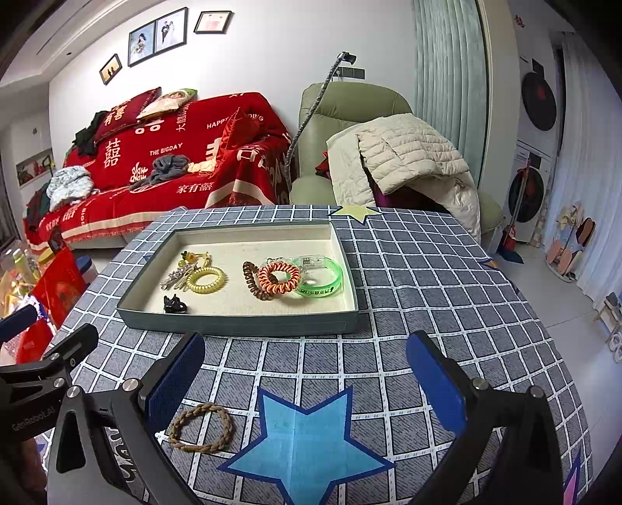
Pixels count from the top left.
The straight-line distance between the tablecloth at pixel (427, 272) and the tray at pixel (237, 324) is 28.0 centimeters.
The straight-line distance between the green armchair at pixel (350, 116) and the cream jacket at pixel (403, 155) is 74.0 centimeters.
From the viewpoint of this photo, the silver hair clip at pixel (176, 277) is 31.3 centimeters away.
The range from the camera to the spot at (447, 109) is 100.2 centimeters.
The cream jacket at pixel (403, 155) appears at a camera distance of 62.6 centimeters.
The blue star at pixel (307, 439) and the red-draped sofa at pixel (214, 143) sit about 168.6 centimeters from each other.
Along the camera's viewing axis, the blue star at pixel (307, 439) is 15.6 centimeters out.
